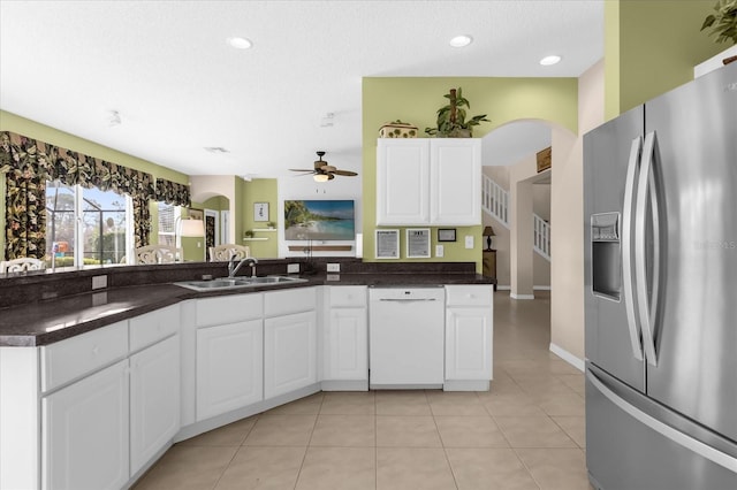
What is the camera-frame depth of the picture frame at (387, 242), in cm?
354.7
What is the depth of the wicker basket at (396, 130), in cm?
326.2
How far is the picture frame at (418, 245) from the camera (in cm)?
353.1
